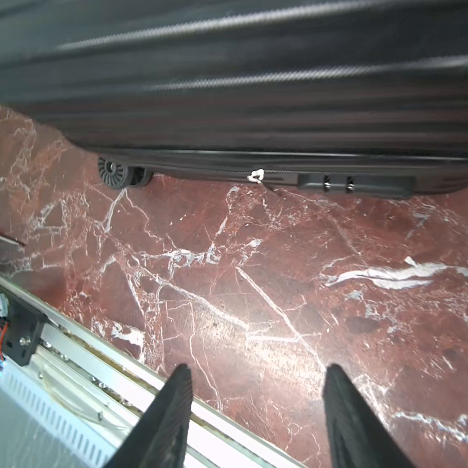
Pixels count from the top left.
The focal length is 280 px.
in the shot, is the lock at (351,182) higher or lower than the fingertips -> The lock at (351,182) is higher in the shot.
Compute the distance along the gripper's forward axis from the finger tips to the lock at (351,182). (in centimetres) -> 12.5 cm along the approach axis.
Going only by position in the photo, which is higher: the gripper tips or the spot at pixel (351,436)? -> In the photo, the gripper tips appear higher than the spot at pixel (351,436).
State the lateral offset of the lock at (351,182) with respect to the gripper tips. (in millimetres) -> About 65 mm to the right, I think.
